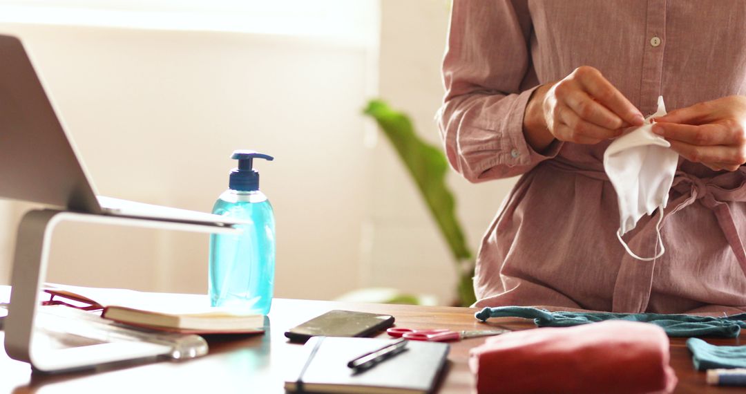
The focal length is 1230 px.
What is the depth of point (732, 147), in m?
1.396
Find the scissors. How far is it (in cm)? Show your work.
Pixel: (441, 334)
Edge pixels: (385, 331), (508, 330)
Size in the image = √((508 - 385)² + (331 - 330)²) = 123 px
Physical size ≈ 13.3 cm
Depth = focal length × physical size / size in the image = 1230 × 13.3 / 123 = 133.0 cm
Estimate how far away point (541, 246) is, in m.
1.600
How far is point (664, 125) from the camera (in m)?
1.381
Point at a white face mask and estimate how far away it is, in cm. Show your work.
Pixel: (641, 176)
Edge pixels: (636, 258), (659, 97)
Size in the image = √((659 - 636)² + (258 - 97)²) = 163 px
Physical size ≈ 18.8 cm
Depth = focal length × physical size / size in the image = 1230 × 18.8 / 163 = 141.9 cm
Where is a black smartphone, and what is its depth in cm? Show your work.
Pixel: (340, 325)
Edge pixels: (285, 332), (393, 319)
Size in the image = √((393 - 285)² + (332 - 319)²) = 109 px
Physical size ≈ 12.3 cm
Depth = focal length × physical size / size in the image = 1230 × 12.3 / 109 = 138.8 cm
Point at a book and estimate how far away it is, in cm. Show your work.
Pixel: (157, 310)
Edge pixels: (44, 291), (263, 325)
Size in the image = √((263 - 44)² + (325 - 291)²) = 222 px
Physical size ≈ 24.2 cm
Depth = focal length × physical size / size in the image = 1230 × 24.2 / 222 = 134.1 cm
